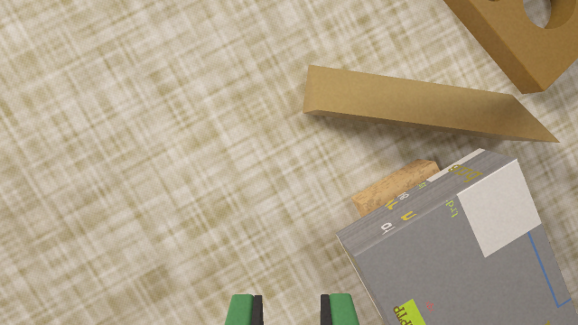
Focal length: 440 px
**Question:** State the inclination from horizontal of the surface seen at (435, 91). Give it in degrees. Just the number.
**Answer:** 59

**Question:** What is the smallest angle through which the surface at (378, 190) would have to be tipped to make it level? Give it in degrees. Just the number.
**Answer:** 89

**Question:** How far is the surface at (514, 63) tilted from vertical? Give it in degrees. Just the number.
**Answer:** 1

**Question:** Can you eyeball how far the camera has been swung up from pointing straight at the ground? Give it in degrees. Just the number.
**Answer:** 8

